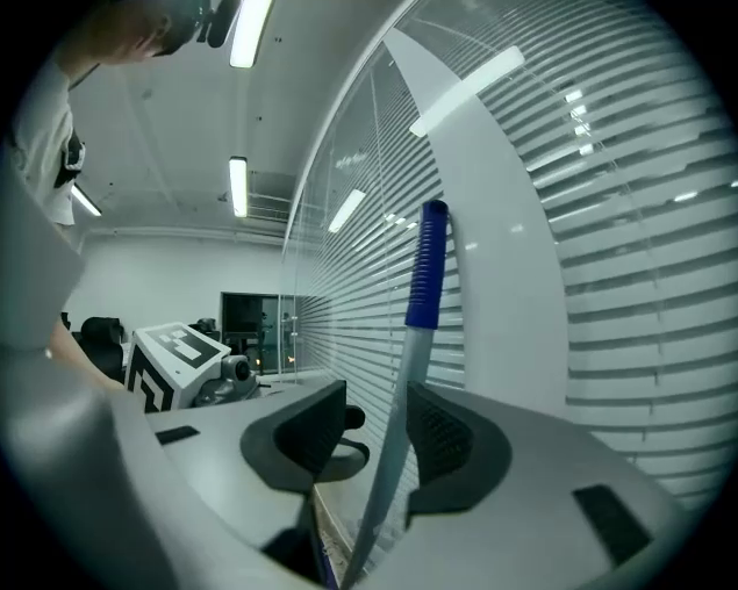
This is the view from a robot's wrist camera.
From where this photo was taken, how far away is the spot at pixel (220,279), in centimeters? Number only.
283.6
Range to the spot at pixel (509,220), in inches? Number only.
4.8
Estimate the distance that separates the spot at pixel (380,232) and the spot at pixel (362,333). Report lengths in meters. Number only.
0.209
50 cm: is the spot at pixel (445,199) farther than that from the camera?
no
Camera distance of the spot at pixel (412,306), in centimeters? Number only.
14.4
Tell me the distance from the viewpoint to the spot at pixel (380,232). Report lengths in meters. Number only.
0.328
